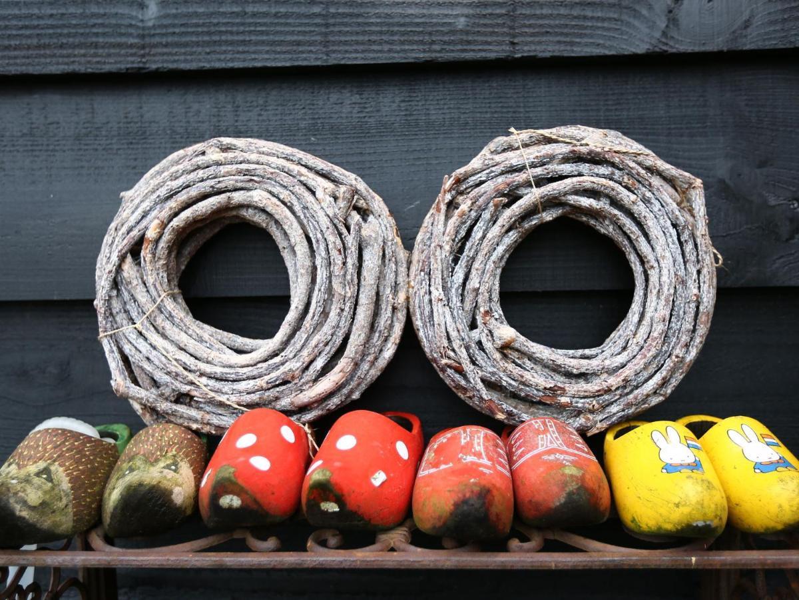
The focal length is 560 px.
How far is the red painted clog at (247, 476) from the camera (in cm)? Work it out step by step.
Edges: (253, 409), (253, 526)
Real span ≈ 14.5 cm
Span in the image = 526 − 409 = 117 px
Depth = focal length × real span ÷ span in the image = 560 × 14.5 ÷ 117 = 69.4 cm
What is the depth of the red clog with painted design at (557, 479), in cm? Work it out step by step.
Edges: (553, 417), (553, 527)
Real span ≈ 13.1 cm
Span in the image = 527 − 417 = 110 px
Depth = focal length × real span ÷ span in the image = 560 × 13.1 ÷ 110 = 66.7 cm
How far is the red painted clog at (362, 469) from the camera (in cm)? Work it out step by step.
Edges: (305, 473), (417, 472)
Real span ≈ 13.5 cm
Span in the image = √((417 − 305)² + (473 − 472)²) = 112 px
Depth = focal length × real span ÷ span in the image = 560 × 13.5 ÷ 112 = 67.5 cm
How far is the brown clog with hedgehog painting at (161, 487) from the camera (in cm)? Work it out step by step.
Edges: (154, 424), (154, 534)
Real span ≈ 14.3 cm
Span in the image = 534 − 424 = 110 px
Depth = focal length × real span ÷ span in the image = 560 × 14.3 ÷ 110 = 72.8 cm
